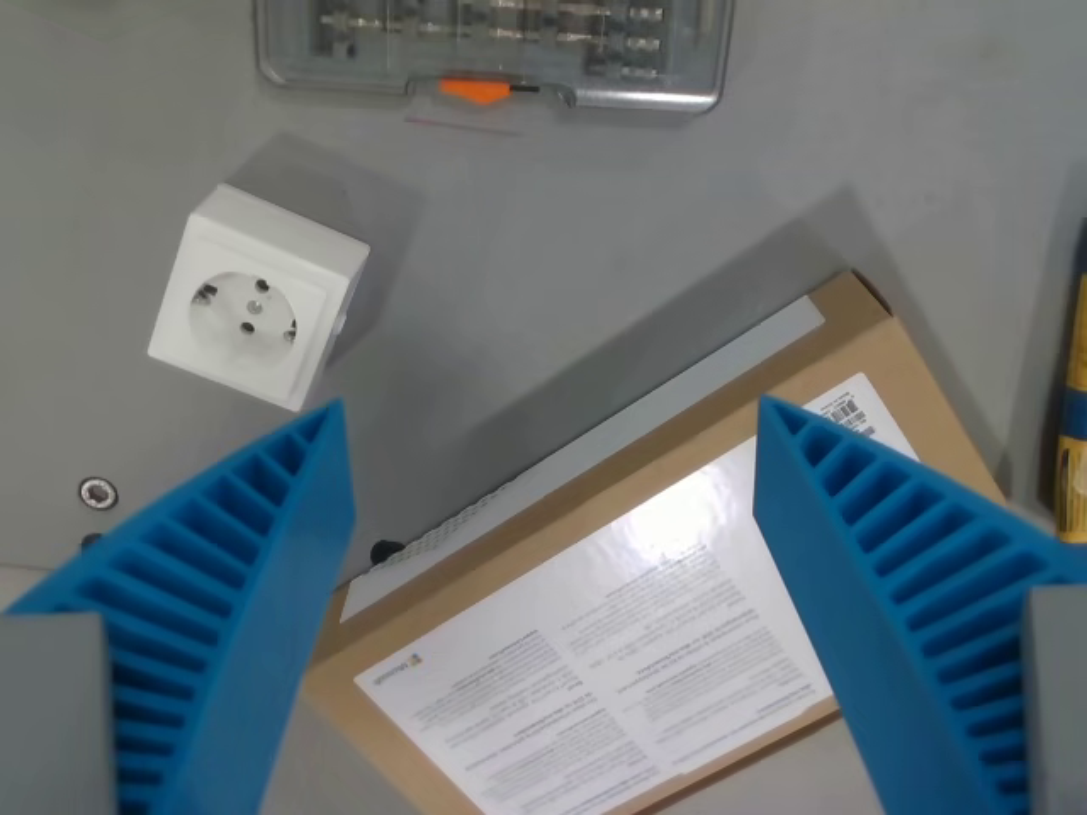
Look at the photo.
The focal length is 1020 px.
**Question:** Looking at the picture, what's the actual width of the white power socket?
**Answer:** The span of the white power socket from edge to edge is 6.3 centimetres.

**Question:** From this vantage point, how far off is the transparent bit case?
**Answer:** The distance from the camera to the transparent bit case comes out to 37.8 centimetres.

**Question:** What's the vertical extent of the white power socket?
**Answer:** The white power socket rises 5.0 centimetres from the table.

